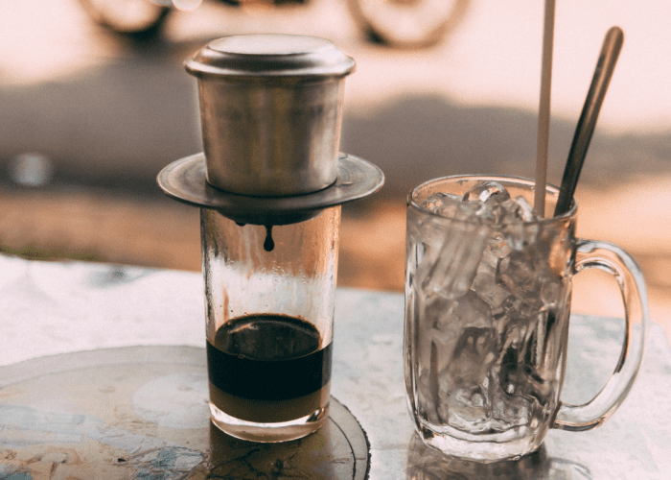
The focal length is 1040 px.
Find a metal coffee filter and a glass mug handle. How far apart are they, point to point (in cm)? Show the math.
Metal coffee filter: at (271, 111), depth: about 41.0 cm
Glass mug handle: at (631, 336), depth: about 44.8 cm
Gap in the image plane: about 17.8 cm
Depth gap = 44.8 - 41.0 = 3.8 cm
Distance = sqrt(gap in the image plane^2 + depth gap^2) = sqrt(17.8^2 + 3.8^2) = 18.2 cm
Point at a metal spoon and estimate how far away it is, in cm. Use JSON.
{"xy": [589, 117], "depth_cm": 42.2}
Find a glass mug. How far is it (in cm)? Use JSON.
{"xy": [501, 320], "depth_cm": 43.4}
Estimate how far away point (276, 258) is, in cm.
46.2
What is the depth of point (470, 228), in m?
0.425
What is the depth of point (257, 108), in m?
0.409
